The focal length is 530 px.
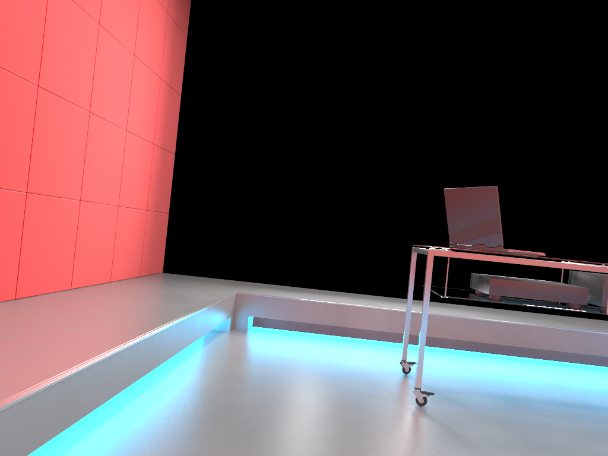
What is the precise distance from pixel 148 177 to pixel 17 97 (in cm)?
160

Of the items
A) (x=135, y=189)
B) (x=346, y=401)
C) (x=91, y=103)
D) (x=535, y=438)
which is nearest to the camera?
(x=535, y=438)

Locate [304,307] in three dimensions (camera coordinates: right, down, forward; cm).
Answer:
(1, 53, 353)

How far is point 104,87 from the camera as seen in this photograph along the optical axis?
3104 millimetres

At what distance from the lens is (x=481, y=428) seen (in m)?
2.05

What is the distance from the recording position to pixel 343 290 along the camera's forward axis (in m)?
4.31

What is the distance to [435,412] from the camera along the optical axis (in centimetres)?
219

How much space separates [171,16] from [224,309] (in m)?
2.35

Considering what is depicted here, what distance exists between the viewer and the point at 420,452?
1.76 m

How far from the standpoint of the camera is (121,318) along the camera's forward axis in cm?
225

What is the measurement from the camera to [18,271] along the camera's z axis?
2448 millimetres

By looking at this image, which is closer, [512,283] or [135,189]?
[512,283]

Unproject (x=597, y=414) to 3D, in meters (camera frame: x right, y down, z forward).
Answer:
(1.34, 0.85, 2.40)

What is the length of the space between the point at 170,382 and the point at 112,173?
1.60 meters

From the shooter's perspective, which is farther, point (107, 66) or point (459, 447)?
point (107, 66)

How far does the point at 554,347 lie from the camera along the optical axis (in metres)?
3.41

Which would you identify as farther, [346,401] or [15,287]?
[15,287]

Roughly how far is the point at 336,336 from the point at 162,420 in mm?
1992

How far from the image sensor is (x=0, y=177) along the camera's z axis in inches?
88.9

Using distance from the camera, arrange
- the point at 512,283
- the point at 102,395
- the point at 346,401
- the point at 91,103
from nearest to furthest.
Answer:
the point at 102,395
the point at 346,401
the point at 512,283
the point at 91,103

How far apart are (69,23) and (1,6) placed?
0.52 meters

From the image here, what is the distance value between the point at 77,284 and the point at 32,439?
74.2 inches

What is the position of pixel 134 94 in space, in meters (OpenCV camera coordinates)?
(-1.13, -0.89, 3.52)
